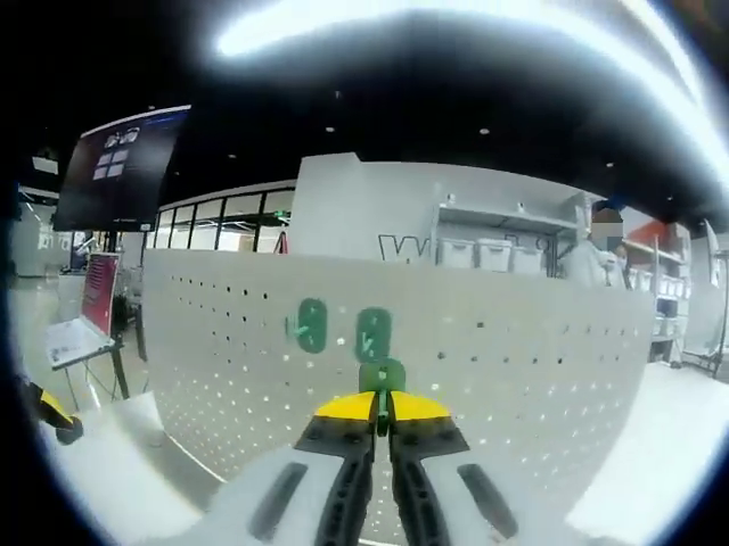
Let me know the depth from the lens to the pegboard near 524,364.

I'd estimate 15.2cm.

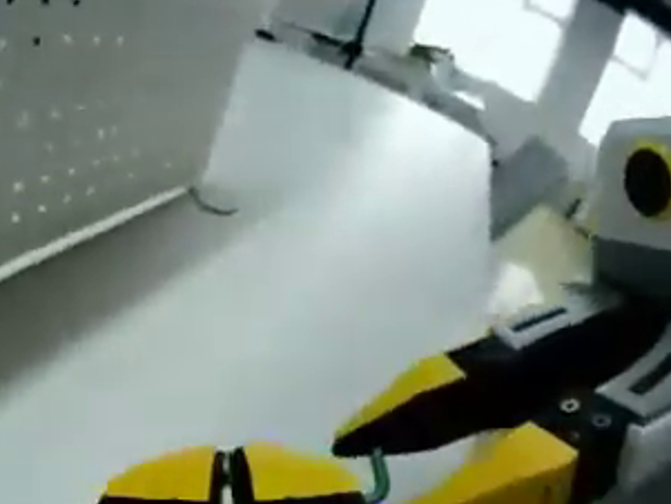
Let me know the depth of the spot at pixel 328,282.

I'd estimate 47.8cm.

